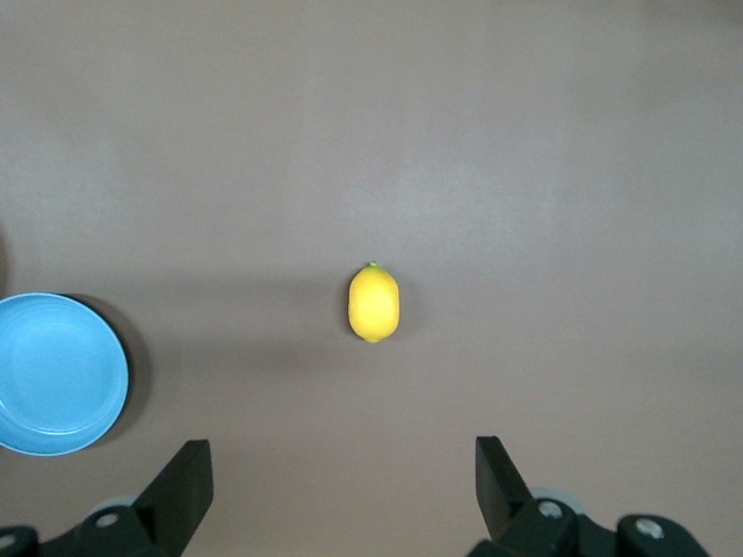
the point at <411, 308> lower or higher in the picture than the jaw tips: higher
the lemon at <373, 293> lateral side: right
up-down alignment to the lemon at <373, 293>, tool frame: 7 mm up
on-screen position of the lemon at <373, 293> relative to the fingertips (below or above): above
